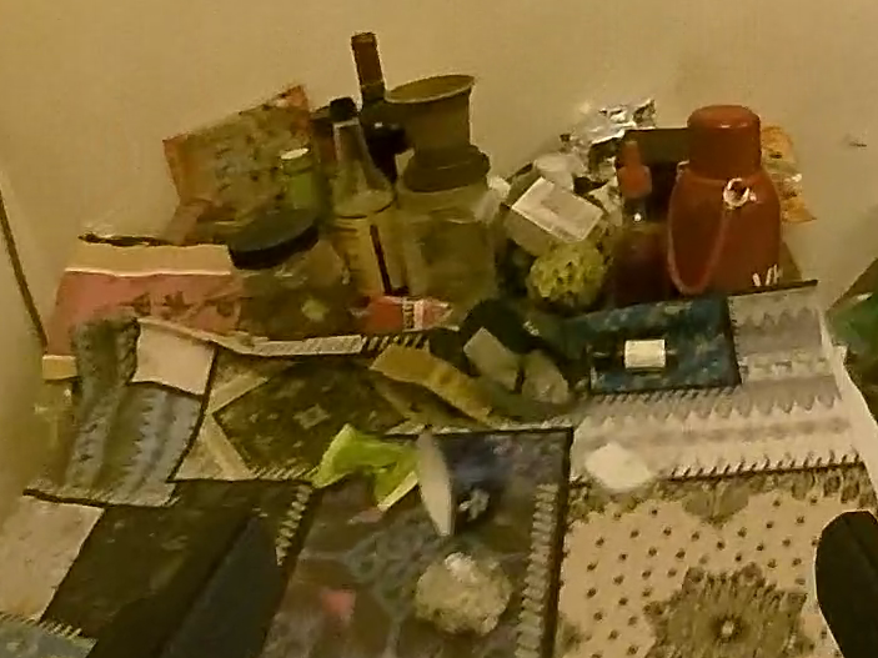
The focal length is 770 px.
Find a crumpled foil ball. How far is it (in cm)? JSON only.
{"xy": [463, 592], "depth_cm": 43.4}
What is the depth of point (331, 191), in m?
0.847
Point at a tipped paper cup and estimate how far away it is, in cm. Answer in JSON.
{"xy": [457, 483], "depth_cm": 49.3}
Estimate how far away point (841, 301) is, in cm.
102.1
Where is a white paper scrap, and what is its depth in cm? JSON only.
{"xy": [613, 465], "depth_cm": 55.8}
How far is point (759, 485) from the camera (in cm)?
51.6
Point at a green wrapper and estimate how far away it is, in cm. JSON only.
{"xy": [364, 461], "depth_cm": 57.8}
